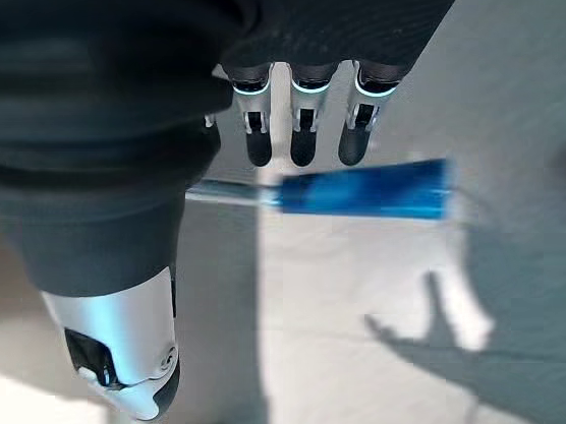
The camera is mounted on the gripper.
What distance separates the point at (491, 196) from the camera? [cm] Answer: 43 cm
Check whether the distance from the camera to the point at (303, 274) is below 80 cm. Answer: Yes
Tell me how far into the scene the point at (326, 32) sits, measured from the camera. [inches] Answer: 4 in
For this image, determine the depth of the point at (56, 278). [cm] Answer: 6 cm
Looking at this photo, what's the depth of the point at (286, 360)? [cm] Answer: 51 cm
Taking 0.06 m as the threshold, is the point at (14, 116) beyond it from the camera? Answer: No
